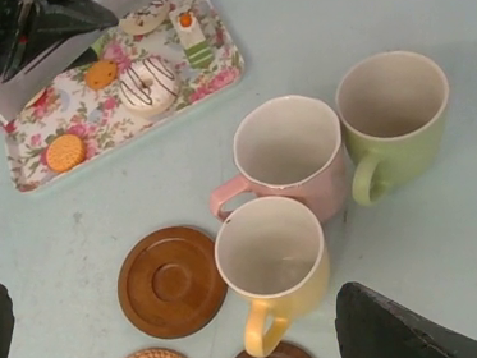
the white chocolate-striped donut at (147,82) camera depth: 0.61 metres
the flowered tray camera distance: 0.67 metres
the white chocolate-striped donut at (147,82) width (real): 0.06 metres
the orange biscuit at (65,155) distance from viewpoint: 0.63 metres
